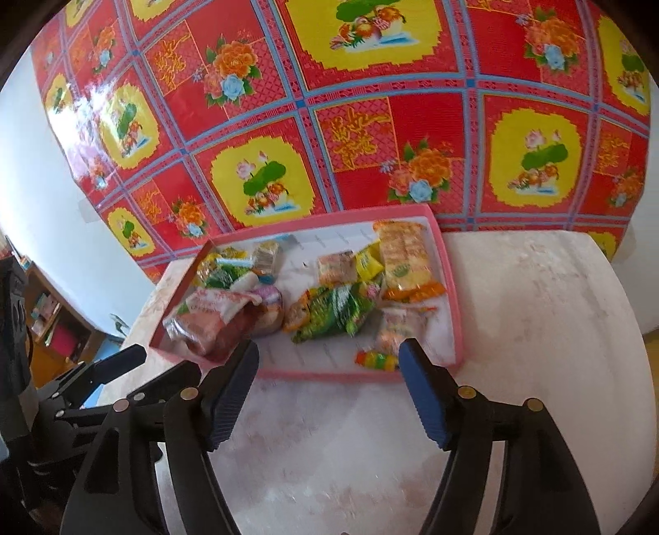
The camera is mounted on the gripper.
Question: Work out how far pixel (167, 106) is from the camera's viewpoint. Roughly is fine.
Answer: 0.19 m, roughly.

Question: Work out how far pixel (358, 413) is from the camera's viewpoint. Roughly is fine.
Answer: 0.15 m, roughly.

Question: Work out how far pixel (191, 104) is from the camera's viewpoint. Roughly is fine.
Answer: 0.19 m, roughly.

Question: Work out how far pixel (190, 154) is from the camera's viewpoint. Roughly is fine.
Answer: 0.24 m, roughly.

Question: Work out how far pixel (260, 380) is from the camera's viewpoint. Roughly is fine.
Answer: 0.19 m, roughly.

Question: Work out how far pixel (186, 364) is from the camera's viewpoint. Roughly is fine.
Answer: 0.13 m, roughly.

